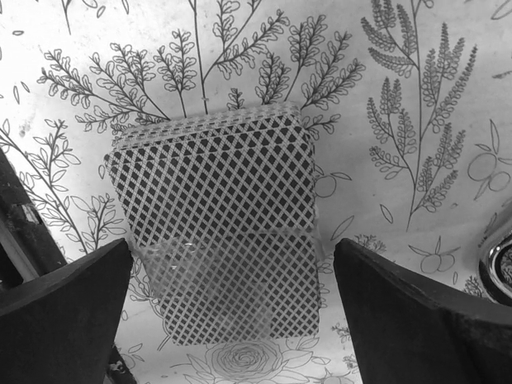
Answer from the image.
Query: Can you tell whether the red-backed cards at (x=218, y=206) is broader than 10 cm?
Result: No.
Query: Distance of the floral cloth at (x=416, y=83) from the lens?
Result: 12.0 cm.
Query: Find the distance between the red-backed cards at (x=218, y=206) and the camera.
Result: 12.1 cm.
